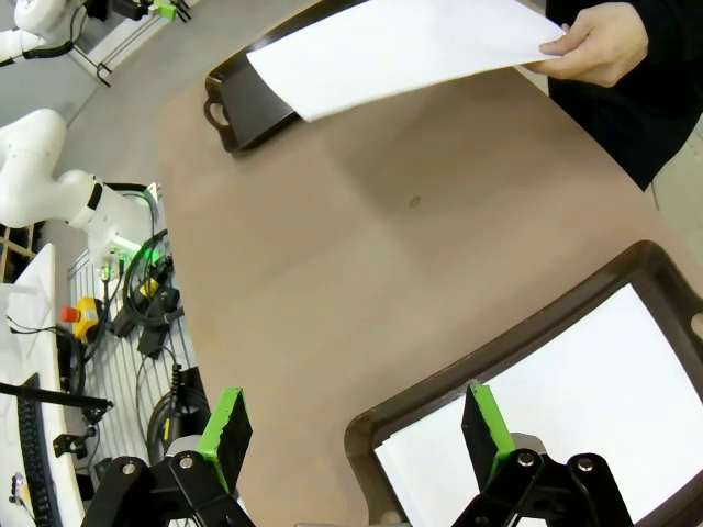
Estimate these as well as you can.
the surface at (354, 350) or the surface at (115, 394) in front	The surface at (354, 350)
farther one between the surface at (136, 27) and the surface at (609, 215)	The surface at (136, 27)
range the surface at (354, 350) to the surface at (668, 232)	0.388 m
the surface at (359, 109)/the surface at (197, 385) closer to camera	The surface at (359, 109)
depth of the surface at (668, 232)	0.344 m
